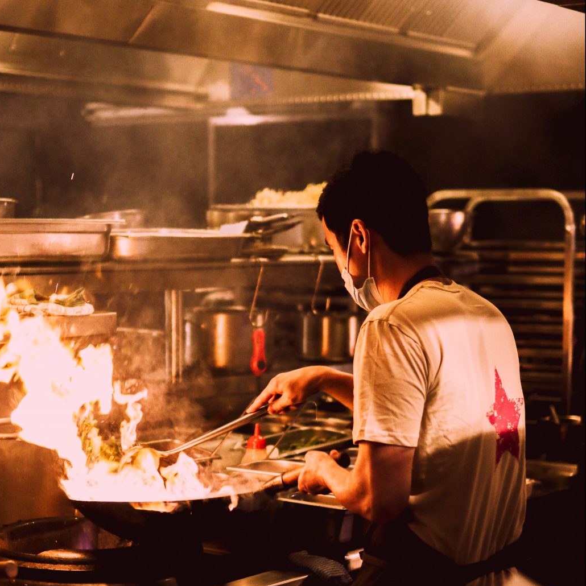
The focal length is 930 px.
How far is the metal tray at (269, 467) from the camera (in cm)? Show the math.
Endpoints: (227, 466), (299, 468)
Actual span ≈ 24.0 cm
Apparent span = √((299 − 227)² + (468 − 466)²) = 72 px
Depth = focal length × actual span ÷ apparent span = 930 × 24.0 ÷ 72 = 310.0 cm
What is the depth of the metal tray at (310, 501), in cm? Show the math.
Endpoints: (277, 499), (344, 507)
Actual span ≈ 20.0 cm
Apparent span = √((344 − 277)² + (507 − 499)²) = 67 px
Depth = focal length × actual span ÷ apparent span = 930 × 20.0 ÷ 67 = 277.6 cm
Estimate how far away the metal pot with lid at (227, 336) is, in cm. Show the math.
Endpoints: (184, 340), (271, 340)
Actual span ≈ 33.6 cm
Apparent span = 271 − 184 = 87 px
Depth = focal length × actual span ÷ apparent span = 930 × 33.6 ÷ 87 = 359.2 cm
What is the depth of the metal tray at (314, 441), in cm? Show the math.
Endpoints: (269, 445), (346, 432)
Actual span ≈ 30.2 cm
Apparent span = √((346 − 269)² + (445 − 432)²) = 78 px
Depth = focal length × actual span ÷ apparent span = 930 × 30.2 ÷ 78 = 360.1 cm
